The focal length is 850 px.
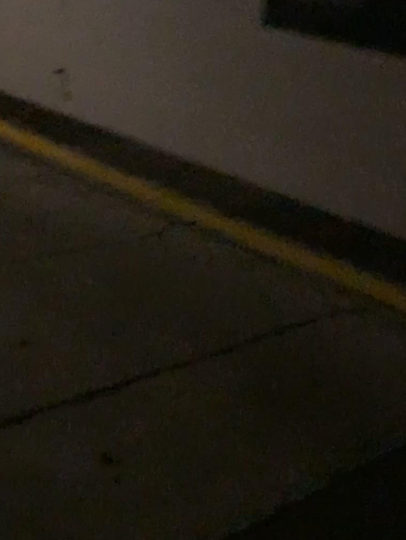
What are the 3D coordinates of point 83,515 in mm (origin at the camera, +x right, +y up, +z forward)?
(-286, -591, 2070)

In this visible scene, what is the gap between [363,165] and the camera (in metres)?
4.41

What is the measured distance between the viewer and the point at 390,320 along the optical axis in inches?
134

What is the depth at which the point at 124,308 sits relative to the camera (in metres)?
3.31

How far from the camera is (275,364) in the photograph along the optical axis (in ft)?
9.70

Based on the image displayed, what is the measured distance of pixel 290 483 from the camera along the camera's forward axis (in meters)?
2.28

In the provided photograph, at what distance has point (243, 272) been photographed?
380 centimetres

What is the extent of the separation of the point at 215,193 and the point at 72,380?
2.33 metres

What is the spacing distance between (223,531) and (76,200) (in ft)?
9.26

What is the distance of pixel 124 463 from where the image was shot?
2299mm

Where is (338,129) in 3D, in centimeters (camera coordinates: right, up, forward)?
(72, 74, 448)

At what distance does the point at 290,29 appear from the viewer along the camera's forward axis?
464 centimetres

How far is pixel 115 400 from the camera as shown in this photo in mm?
2629

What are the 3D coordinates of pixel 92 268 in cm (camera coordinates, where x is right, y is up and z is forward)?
(-48, 1, 370)
